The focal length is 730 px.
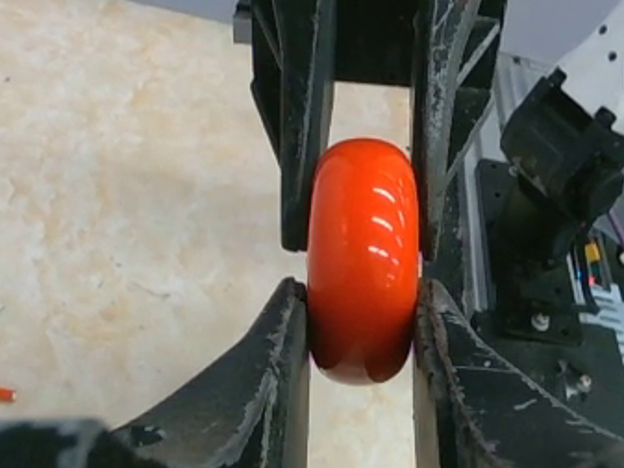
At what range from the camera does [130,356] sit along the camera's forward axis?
0.455 m

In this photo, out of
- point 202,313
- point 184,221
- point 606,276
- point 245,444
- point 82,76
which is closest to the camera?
point 245,444

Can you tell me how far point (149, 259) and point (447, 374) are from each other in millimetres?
433

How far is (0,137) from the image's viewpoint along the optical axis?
56.1 centimetres

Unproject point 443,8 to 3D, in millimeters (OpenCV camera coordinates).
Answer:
(28, -48, 150)

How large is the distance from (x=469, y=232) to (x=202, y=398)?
0.523 metres

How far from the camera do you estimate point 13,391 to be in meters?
0.424

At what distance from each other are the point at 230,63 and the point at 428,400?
2.018ft

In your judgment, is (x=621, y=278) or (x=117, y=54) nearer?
(x=621, y=278)

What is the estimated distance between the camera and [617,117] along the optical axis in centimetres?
45.7

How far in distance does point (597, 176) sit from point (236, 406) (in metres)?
0.441

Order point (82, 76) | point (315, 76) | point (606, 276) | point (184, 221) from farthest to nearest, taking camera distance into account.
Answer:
point (82, 76)
point (606, 276)
point (184, 221)
point (315, 76)

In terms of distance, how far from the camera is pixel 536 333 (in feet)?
1.701

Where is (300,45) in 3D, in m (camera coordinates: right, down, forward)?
(-0.002, -0.040, 0.153)

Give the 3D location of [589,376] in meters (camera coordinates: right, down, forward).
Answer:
(0.198, 0.102, 0.506)

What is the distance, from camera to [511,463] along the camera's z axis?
62 mm

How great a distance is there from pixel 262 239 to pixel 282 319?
42.5 cm

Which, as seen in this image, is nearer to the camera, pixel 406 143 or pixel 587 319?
pixel 587 319

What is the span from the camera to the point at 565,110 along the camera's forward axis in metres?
0.476

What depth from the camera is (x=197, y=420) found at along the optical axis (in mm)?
82

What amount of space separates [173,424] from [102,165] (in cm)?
50.8

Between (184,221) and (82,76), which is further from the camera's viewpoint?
(82,76)

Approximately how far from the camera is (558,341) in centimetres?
51.9
